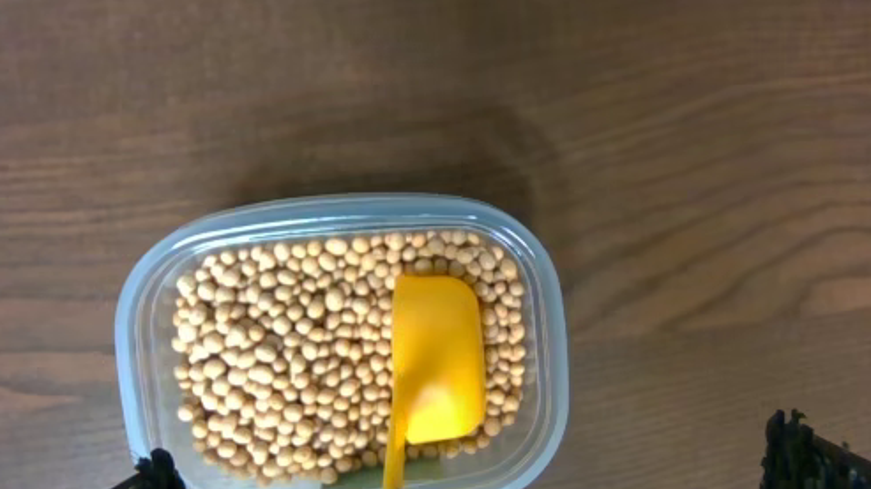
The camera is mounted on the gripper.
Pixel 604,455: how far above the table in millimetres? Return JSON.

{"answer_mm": 0}

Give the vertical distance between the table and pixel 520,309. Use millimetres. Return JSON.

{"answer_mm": 53}

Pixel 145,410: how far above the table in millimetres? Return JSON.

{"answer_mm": 71}

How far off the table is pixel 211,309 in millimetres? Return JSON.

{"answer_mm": 57}

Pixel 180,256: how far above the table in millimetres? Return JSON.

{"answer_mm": 67}

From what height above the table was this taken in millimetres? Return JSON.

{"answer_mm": 281}

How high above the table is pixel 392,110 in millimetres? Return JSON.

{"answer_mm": 0}

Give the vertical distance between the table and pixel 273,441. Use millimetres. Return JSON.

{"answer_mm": 58}

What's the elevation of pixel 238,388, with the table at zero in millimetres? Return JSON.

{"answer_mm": 58}

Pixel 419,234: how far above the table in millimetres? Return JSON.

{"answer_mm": 60}

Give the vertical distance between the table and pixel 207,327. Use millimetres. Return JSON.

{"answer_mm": 58}

